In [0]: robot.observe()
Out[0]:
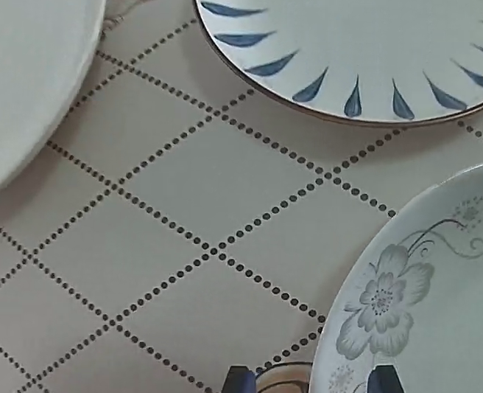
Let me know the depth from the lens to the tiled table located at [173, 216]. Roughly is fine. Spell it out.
Two hundred fourteen millimetres
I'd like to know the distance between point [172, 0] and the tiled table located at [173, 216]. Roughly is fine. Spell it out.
One hundred twenty-five millimetres
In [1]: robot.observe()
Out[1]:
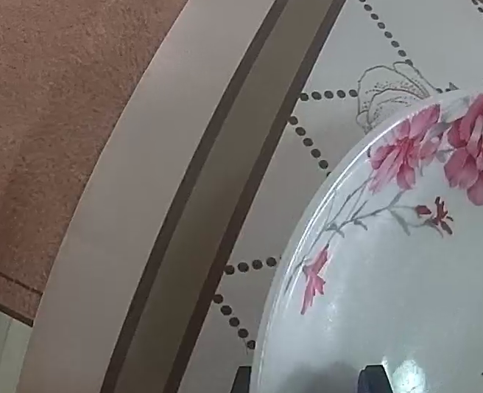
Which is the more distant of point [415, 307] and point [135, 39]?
Point [135, 39]
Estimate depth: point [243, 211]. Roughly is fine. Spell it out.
One hundred fifty-three millimetres
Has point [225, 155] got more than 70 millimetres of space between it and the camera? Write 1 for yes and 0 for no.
1
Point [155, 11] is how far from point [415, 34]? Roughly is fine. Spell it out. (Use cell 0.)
One hundred forty-two millimetres
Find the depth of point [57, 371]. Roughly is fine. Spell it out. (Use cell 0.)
Two hundred eleven millimetres
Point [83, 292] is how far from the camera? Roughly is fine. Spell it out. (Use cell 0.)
Two hundred sixteen millimetres
